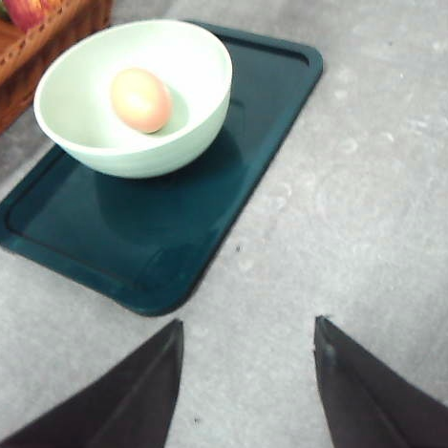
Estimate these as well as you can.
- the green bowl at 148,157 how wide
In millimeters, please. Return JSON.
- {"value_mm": 126}
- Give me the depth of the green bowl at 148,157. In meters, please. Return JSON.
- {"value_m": 0.268}
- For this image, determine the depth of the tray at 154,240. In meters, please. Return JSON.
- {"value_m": 0.291}
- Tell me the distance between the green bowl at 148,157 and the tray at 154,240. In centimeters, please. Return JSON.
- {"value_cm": 5.7}
